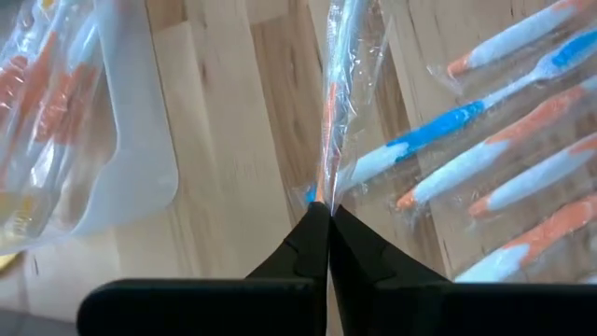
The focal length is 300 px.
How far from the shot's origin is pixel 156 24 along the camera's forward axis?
22.7cm

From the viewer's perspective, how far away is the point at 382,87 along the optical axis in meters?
0.192

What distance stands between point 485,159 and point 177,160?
20.1 centimetres

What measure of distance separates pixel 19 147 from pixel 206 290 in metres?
0.231

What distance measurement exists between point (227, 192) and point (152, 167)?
0.060 m

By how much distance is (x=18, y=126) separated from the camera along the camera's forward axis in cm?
18.7

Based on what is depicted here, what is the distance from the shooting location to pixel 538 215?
17.1 cm

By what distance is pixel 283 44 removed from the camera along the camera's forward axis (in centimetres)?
20.7

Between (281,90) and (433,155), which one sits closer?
(433,155)

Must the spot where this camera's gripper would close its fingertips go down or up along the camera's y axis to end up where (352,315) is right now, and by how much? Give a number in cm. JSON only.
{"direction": "down", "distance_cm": 1.7}

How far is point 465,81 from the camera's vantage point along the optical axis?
0.182 metres

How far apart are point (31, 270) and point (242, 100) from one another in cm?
21.6

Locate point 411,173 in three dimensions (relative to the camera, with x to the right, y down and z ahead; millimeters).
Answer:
(68, 1, 186)

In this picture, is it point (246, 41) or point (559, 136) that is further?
point (246, 41)

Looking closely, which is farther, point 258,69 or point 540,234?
point 258,69

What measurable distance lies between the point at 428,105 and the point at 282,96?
94 mm

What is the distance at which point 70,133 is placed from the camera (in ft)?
0.699

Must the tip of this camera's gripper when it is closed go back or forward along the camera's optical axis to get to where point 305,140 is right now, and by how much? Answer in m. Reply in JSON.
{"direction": "forward", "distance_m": 0.090}

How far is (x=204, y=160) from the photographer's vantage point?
21.3cm

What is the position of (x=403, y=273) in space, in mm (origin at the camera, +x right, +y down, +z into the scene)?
(21, 21, 61)

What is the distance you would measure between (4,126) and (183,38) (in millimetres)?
123

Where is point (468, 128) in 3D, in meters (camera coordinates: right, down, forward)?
(0.101, -0.026, 0.181)

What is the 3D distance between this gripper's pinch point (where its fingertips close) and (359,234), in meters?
0.029

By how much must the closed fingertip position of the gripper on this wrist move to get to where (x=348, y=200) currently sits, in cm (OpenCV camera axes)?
(2.0, 0.0, 8.3)

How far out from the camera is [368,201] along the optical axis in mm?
190
